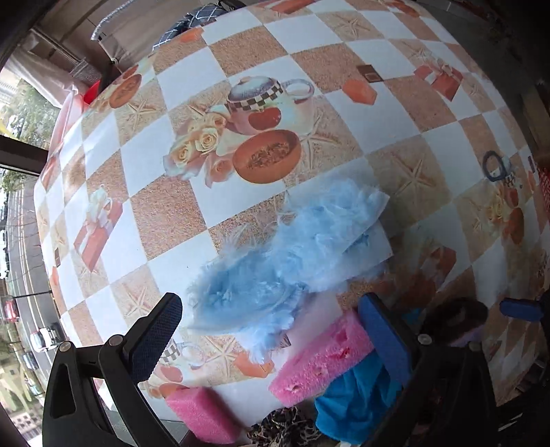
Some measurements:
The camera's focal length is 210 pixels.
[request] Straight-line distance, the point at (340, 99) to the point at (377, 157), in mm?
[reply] 64 millimeters
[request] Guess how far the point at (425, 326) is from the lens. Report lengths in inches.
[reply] 5.0 inches
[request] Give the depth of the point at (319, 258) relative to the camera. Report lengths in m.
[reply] 0.115 meters
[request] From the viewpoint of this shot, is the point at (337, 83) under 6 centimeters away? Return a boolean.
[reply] false
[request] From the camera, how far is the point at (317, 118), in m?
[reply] 0.155 meters
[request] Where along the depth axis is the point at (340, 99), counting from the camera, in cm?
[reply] 15.3 centimeters
